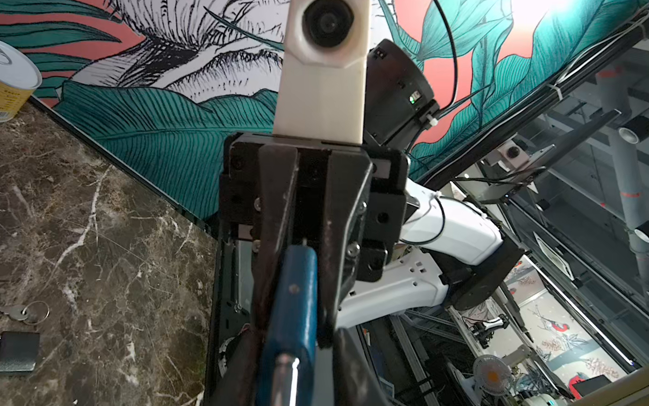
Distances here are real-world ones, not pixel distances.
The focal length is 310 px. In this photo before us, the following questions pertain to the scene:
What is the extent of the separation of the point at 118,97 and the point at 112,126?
0.055m

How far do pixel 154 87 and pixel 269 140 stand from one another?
47.0 cm

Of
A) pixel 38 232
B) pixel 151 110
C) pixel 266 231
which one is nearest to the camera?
pixel 266 231

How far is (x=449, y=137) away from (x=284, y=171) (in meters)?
0.670

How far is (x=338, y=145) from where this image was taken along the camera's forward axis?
166 millimetres

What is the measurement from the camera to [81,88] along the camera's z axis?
0.481m

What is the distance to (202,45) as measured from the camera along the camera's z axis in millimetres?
491

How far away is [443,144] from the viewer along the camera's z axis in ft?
2.400

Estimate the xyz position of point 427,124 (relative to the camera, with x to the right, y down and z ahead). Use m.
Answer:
(0.077, -0.057, 0.242)

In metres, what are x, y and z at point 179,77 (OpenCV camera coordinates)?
(-0.257, -0.207, 0.510)

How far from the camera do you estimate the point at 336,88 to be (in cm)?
15.3

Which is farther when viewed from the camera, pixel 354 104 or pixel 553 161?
pixel 553 161

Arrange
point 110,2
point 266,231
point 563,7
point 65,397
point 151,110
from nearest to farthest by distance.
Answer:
point 266,231, point 65,397, point 110,2, point 151,110, point 563,7

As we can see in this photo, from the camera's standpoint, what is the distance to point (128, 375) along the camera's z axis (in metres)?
0.344

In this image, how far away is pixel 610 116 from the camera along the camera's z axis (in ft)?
1.911

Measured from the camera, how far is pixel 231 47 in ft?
1.652

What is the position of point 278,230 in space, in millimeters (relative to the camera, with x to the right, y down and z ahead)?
(-18, 9, 116)

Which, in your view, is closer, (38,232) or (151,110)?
(38,232)

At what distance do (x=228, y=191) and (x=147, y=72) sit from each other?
0.464 m

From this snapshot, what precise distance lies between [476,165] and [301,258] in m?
0.771

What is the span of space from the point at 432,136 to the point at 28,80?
0.713m

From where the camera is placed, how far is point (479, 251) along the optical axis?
0.392 meters

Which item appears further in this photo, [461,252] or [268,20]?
[268,20]
